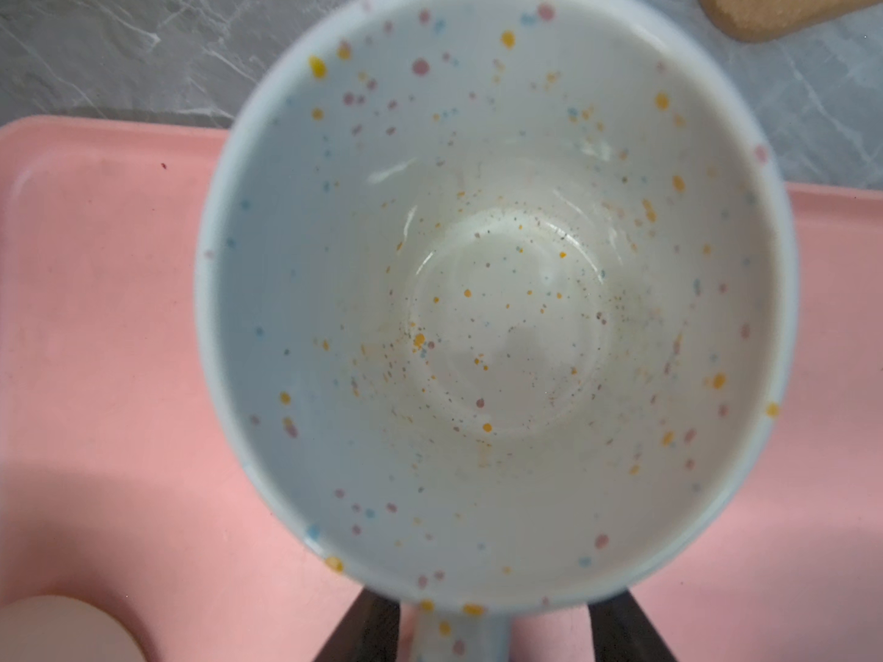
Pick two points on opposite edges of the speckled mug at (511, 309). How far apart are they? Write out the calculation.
Physical size: about 8.7 cm
Edge pixels: (250, 475), (768, 148)
Size in the image = sqrt((768 - 250)^2 + (475 - 148)^2) = 613 px
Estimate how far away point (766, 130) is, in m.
0.151
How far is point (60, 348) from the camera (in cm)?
16.4
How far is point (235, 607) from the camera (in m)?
0.163
